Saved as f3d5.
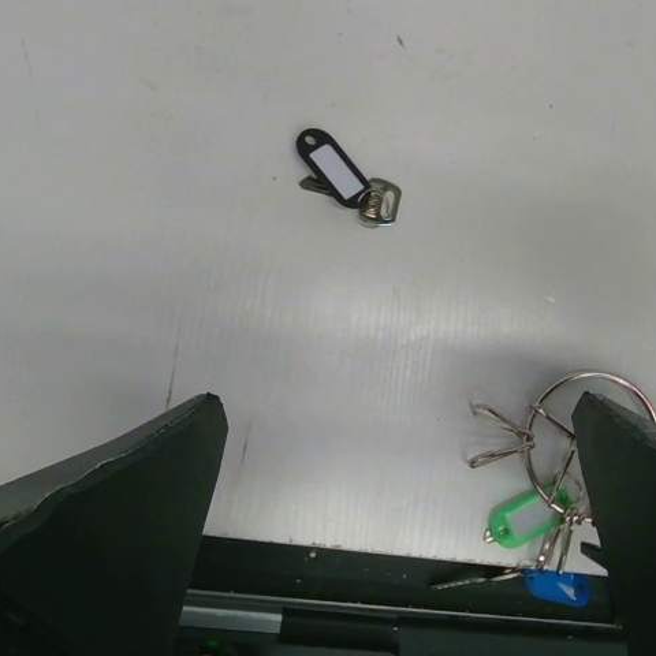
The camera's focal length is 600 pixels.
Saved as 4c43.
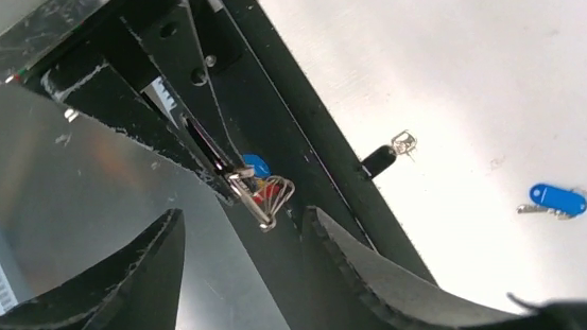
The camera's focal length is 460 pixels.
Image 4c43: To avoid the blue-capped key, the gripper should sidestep left.
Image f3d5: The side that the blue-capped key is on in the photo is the right.
